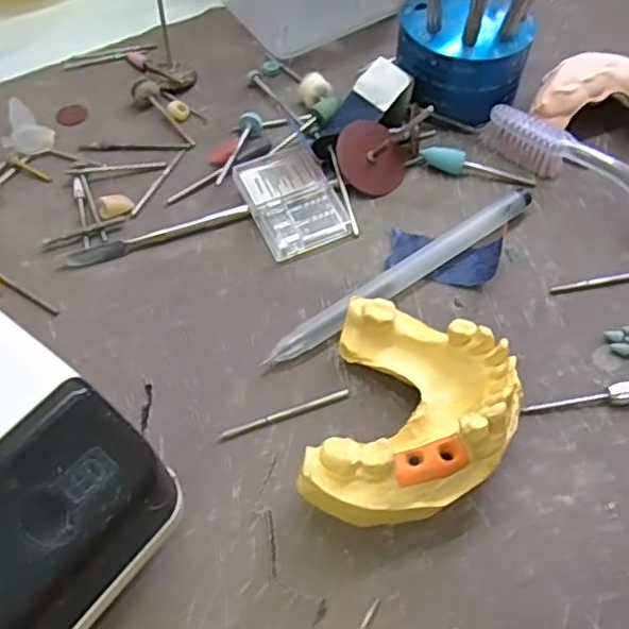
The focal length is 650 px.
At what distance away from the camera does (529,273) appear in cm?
25.4

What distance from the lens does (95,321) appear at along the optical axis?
0.24m

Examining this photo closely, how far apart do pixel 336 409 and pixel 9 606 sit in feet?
0.37

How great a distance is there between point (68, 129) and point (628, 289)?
0.811 feet

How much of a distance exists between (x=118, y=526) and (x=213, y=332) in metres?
0.10

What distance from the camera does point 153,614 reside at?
18.3 cm

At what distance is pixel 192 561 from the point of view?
192 mm

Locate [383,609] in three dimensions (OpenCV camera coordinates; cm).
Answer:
(1.9, 8.3, 18.5)

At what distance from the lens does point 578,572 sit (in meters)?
0.19

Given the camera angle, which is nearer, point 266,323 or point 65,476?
point 65,476

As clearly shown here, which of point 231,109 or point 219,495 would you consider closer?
point 219,495

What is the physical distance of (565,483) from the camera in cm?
20.7

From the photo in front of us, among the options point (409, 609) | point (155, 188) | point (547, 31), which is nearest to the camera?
point (409, 609)

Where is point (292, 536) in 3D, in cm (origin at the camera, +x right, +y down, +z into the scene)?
(-0.7, 6.6, 19.5)

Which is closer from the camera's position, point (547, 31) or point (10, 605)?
point (10, 605)

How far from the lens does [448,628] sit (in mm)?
181

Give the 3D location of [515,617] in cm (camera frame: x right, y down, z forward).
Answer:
(5.7, 8.5, 18.4)

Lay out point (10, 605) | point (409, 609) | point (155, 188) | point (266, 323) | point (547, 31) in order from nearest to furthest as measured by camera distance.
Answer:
point (10, 605) < point (409, 609) < point (266, 323) < point (155, 188) < point (547, 31)

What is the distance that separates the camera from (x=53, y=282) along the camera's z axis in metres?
0.25

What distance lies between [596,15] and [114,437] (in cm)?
34.6

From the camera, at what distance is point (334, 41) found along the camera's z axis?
0.34 metres

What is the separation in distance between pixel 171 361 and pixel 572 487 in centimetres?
13.9

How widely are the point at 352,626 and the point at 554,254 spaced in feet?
0.52
